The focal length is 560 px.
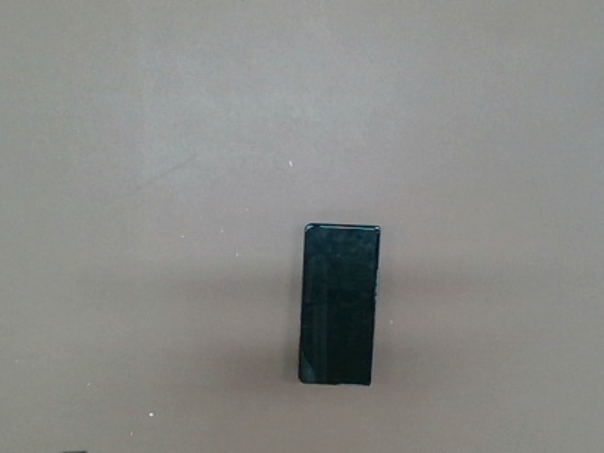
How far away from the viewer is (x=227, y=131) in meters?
0.53

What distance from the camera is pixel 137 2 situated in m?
0.52

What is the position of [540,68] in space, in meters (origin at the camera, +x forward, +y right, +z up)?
(0.531, 0.222, 0.147)

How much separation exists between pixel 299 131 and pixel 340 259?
0.13 m

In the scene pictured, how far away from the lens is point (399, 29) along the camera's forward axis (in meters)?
0.53

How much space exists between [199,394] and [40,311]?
17.5 cm

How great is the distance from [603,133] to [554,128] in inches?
1.88

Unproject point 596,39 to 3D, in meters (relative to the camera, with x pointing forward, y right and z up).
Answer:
(0.530, 0.273, 0.173)

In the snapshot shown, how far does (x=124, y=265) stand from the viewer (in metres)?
0.53

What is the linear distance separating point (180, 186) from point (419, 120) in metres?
0.23

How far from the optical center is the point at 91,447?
1.791 ft

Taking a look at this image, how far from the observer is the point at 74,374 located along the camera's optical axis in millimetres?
540

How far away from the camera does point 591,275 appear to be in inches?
21.54

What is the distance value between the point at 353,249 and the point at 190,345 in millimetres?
185

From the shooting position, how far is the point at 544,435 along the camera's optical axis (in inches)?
21.98

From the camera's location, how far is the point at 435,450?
55.7cm

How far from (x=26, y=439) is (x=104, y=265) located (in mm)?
199

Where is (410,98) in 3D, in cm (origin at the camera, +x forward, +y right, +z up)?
(52.9, 10.1, 11.9)
